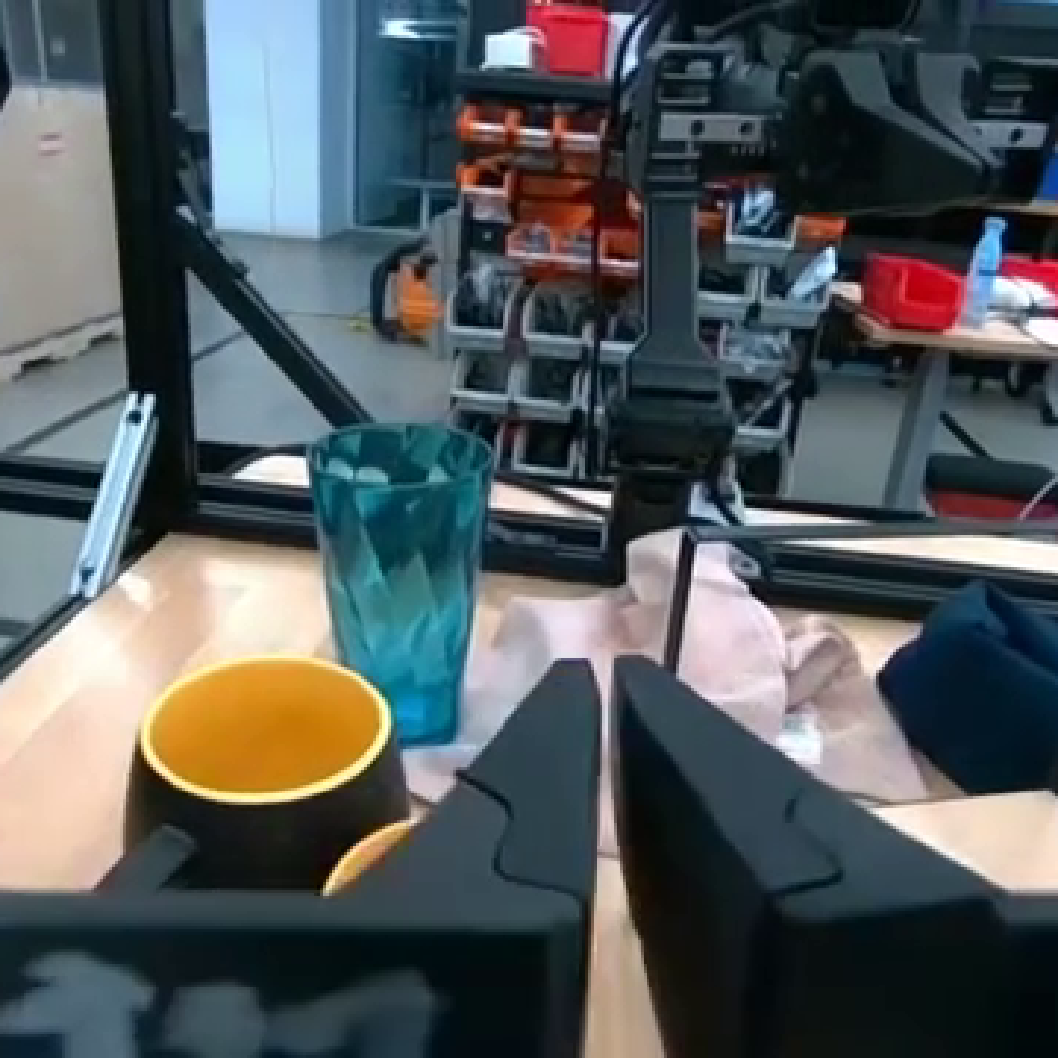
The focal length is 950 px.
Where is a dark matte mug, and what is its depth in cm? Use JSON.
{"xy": [271, 768], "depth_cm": 36.7}
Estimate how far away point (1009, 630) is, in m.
0.51
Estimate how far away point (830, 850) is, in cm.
6.2
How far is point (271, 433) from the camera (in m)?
3.08
